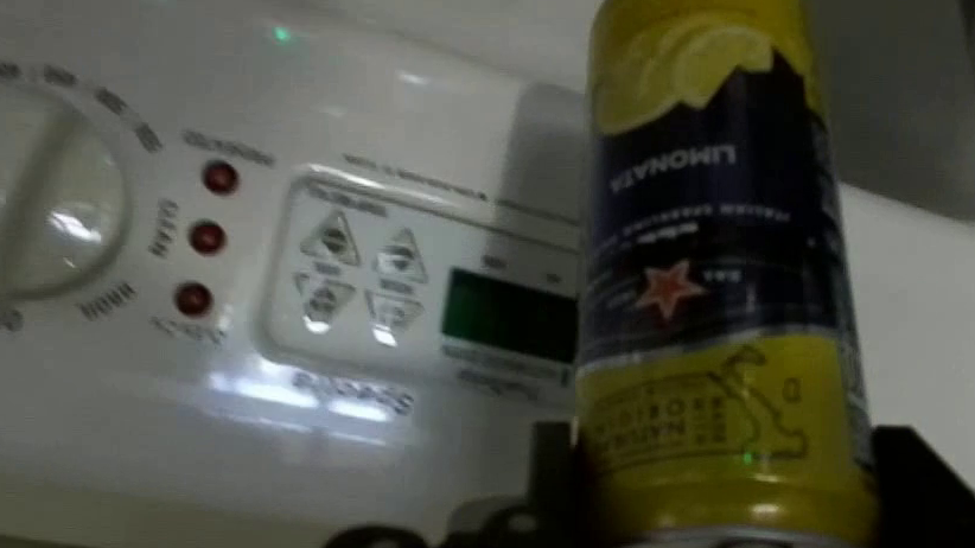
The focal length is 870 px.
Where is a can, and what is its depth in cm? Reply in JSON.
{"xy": [722, 403], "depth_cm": 14.7}
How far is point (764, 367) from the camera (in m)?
0.150
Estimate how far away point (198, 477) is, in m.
0.237
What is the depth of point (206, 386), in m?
0.240
